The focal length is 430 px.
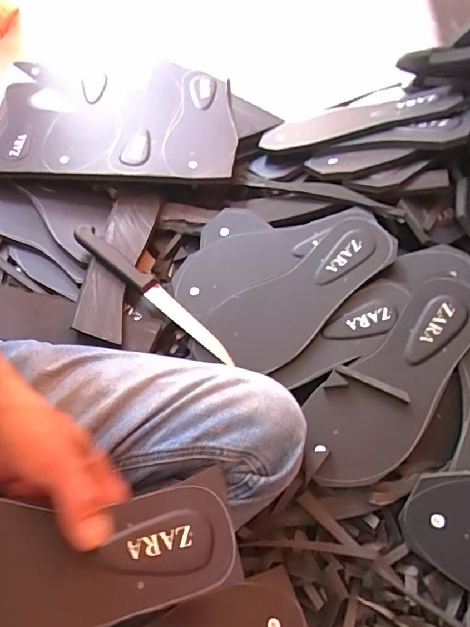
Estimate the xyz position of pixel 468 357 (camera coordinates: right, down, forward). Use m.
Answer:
(0.229, 0.045, 0.445)

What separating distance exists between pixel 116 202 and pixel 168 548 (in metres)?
0.47

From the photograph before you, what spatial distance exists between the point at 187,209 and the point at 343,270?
0.771 feet

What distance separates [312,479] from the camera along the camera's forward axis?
0.41m

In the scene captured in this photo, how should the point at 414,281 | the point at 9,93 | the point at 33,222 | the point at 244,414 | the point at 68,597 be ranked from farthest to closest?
the point at 9,93 > the point at 33,222 > the point at 414,281 > the point at 244,414 > the point at 68,597

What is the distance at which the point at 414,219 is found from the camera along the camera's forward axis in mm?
511

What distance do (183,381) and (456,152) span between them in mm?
418

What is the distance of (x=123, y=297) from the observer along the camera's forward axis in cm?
51.2

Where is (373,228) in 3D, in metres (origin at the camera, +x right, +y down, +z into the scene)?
(0.152, -0.093, 0.503)

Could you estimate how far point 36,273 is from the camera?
54.7 cm

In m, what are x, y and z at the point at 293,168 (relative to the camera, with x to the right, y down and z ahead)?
(0.077, -0.195, 0.613)

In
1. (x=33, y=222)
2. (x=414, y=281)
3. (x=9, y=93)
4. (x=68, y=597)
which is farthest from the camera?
(x=9, y=93)

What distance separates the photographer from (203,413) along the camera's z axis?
346mm

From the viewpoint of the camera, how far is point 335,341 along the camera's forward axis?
1.568 ft

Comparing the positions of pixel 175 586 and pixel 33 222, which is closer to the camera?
pixel 175 586

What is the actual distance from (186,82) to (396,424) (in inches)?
23.51

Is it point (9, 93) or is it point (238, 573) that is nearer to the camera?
point (238, 573)

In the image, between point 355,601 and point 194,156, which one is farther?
point 194,156

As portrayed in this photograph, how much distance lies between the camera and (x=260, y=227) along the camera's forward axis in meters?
0.56

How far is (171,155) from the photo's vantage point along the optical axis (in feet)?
2.00

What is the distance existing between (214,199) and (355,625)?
21.28 inches

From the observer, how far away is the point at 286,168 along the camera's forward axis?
0.62 meters

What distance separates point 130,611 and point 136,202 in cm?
49.9
